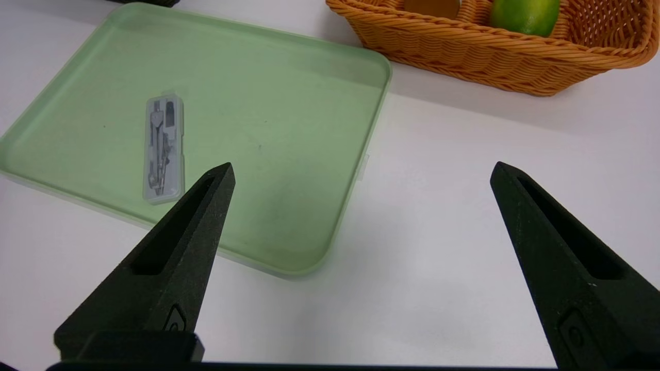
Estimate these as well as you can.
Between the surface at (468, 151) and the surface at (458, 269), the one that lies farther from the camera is the surface at (468, 151).
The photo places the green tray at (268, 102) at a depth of 381 millimeters.
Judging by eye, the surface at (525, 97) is 377 millimeters from the camera.
